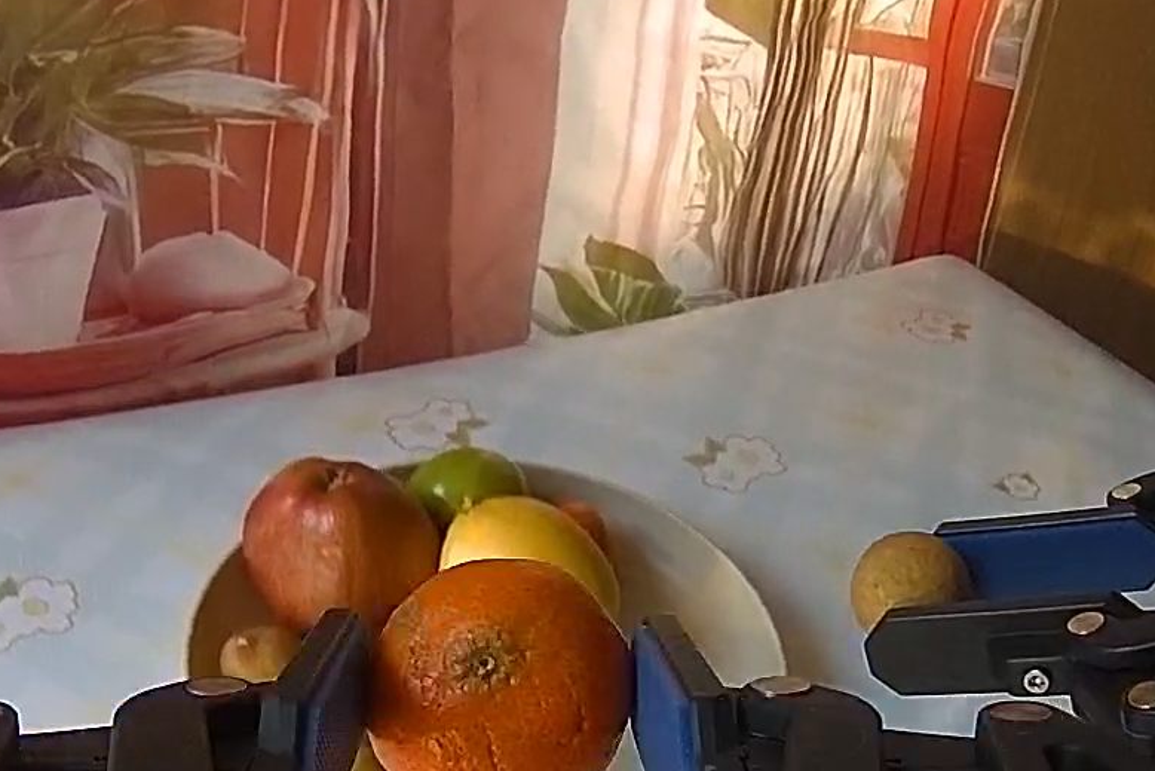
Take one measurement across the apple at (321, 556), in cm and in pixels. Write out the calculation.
Actual span ~ 5.5 cm
Opposite edges: (271, 610), (395, 479)
Span in the image = sqrt((395 - 271)**2 + (610 - 479)**2) = 180 px
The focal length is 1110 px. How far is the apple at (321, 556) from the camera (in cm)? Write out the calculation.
Distance = focal length * actual span / span in the image = 1110 * 5.5 / 180 = 33.9 cm
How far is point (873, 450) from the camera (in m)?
0.47
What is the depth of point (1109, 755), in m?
0.08
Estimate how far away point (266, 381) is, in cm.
58.5
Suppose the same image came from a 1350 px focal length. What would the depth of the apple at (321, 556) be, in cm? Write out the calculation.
Distance = focal length * actual span / span in the image = 1350 * 5.5 / 180 = 41.2 cm
